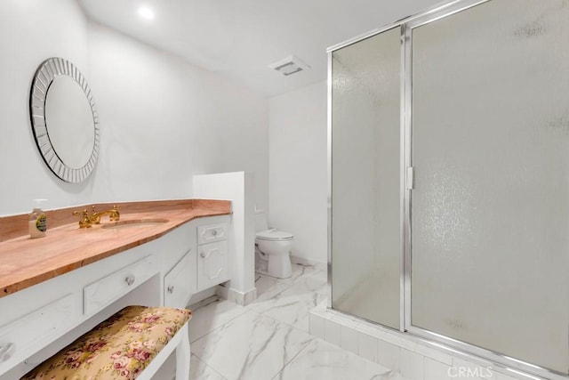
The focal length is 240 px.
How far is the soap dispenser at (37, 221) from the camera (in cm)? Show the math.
Opposite edges: (37, 199), (37, 237)
Real span ~ 17.7 cm
Span in pixels = 237 - 199 = 38 px
Depth = focal length * real span / span in pixels = 240 * 17.7 / 38 = 111.8 cm
